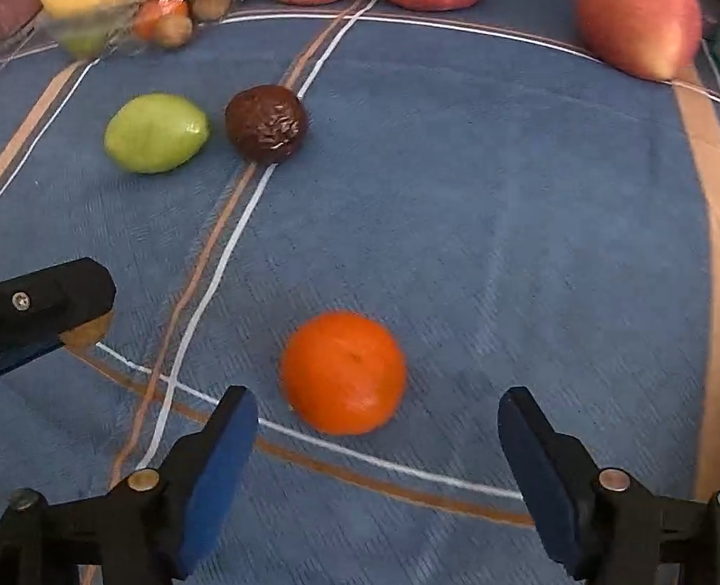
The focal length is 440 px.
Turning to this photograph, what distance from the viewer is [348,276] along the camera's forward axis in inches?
6.10

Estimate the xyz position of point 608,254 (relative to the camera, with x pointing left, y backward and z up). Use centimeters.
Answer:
(-9.2, -14.2, 1.4)

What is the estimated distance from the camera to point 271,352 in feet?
0.483

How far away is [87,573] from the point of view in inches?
4.63

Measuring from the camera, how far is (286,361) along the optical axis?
0.122 meters

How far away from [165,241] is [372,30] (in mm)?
159

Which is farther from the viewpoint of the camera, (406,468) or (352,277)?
(352,277)

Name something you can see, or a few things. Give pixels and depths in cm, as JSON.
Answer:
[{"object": "orange", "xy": [341, 371], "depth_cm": 11.5}, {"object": "dark wrinkled fruit", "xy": [265, 122], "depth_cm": 16.6}, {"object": "green fruit", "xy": [154, 132], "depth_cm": 17.0}]

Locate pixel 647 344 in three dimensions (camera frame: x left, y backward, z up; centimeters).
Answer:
(-10.0, -12.8, -1.9)

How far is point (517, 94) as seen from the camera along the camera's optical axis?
0.591 feet

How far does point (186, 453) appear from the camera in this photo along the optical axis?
80 millimetres

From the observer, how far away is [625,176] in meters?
0.154

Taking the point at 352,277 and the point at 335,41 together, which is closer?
the point at 352,277

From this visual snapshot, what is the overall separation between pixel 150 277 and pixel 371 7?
0.201 metres

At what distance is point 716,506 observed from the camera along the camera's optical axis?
5.5cm

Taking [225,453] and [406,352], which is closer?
[225,453]

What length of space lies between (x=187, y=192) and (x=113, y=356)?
0.259 feet
